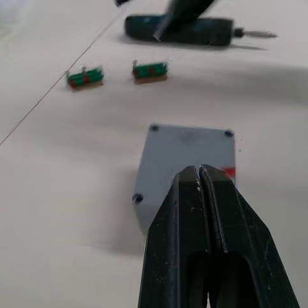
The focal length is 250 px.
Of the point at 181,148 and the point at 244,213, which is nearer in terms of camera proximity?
the point at 244,213

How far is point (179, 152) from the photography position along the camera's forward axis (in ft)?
0.671

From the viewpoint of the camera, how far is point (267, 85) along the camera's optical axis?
33.3cm

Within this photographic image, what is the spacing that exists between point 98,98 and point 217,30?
0.681 ft

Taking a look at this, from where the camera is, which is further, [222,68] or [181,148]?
[222,68]

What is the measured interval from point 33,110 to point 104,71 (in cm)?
11.3

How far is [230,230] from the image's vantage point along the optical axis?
0.197 feet

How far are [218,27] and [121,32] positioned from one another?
0.174 m

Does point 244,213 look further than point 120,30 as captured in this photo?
No

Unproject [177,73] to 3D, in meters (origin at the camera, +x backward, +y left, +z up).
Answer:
(-0.360, -0.034, 0.114)

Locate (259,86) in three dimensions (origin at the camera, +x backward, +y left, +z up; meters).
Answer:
(-0.332, -0.144, 0.091)

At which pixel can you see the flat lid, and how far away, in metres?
(189, 150), 0.205 metres

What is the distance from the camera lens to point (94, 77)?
1.153 feet

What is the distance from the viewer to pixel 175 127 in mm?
221

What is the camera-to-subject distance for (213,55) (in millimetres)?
382

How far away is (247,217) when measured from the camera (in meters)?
0.064

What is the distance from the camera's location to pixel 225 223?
0.202ft

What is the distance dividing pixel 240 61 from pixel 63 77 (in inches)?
10.31
